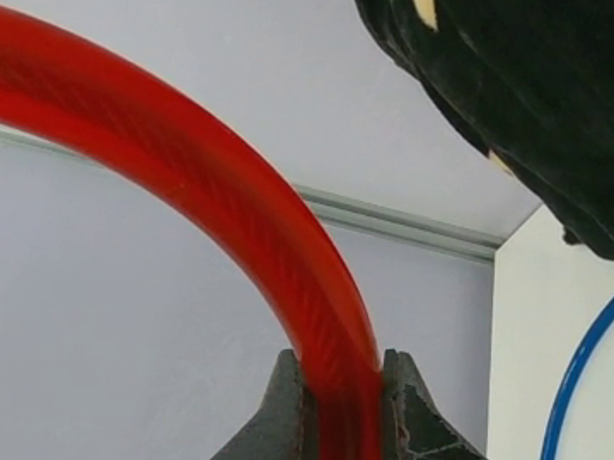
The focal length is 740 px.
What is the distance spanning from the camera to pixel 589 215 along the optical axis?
0.54 metres

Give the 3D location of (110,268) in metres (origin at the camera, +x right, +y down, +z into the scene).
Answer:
(-0.227, 0.046, 0.878)

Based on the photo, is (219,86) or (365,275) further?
(365,275)

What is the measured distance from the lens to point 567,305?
727 millimetres

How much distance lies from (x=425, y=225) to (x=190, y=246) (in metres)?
0.31

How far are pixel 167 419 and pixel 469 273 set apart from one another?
0.44 metres

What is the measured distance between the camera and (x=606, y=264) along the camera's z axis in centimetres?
67.3

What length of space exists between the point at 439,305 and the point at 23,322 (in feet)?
1.64

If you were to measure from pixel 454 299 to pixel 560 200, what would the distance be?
1.390 ft

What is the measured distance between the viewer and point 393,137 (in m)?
0.84

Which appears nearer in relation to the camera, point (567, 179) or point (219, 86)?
point (567, 179)

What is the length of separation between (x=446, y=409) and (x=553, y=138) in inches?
19.41

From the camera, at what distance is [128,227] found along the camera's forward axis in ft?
2.97

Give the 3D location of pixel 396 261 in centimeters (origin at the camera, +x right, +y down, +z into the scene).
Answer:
(12.0, 4.2, 96.6)

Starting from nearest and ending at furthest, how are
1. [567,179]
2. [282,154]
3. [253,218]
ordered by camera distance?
[253,218] → [567,179] → [282,154]

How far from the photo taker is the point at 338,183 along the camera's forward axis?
938 millimetres

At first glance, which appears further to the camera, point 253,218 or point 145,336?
point 145,336

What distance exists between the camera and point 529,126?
0.49 metres

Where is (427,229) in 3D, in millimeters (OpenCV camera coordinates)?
(161, 0, 974)

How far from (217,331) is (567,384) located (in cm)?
40.3

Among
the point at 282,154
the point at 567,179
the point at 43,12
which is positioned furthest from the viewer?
the point at 282,154

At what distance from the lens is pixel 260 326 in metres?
0.89

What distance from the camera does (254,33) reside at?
0.75 meters
